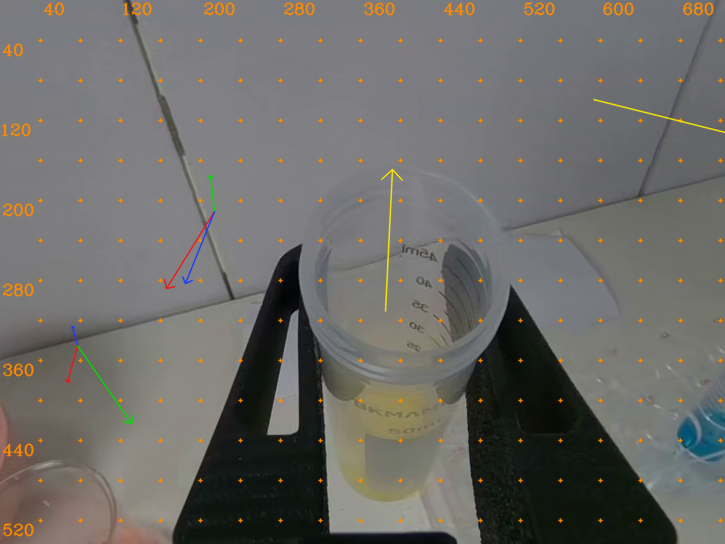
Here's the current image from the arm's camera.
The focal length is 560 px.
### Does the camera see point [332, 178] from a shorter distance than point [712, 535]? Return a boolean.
False

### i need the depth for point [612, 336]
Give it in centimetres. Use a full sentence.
In camera coordinates, point [612, 336] has a depth of 44.4cm.

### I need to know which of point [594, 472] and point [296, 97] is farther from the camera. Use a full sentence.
Of point [594, 472] and point [296, 97], the one with the larger depth is point [296, 97].

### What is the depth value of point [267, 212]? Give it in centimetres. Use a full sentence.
Point [267, 212] appears at a camera distance of 44.0cm.

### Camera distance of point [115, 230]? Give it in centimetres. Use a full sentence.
Point [115, 230] sits 41.0cm from the camera.

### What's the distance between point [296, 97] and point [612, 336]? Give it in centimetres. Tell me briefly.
Straight-line distance, point [296, 97] to point [612, 336]: 30.0cm.

